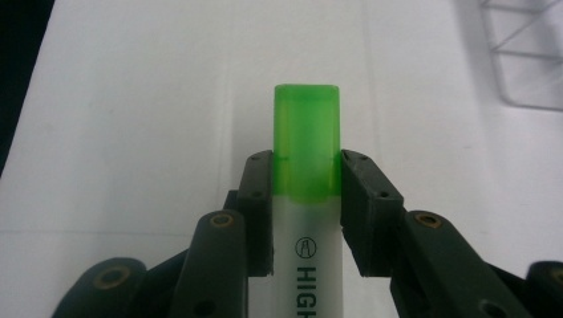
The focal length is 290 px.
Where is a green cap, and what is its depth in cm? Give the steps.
Pixel: (307, 107)
Endpoints: (306, 85), (306, 202)
Apparent span = 202 − 85 = 117 px
Actual span ≈ 3.9 cm
Distance = focal length × actual span ÷ apparent span = 290 × 3.9 ÷ 117 = 9.7 cm
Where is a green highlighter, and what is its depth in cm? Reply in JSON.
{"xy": [307, 241], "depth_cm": 9.0}
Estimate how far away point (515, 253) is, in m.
0.167
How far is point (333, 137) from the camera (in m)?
0.097
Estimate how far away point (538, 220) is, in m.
0.175
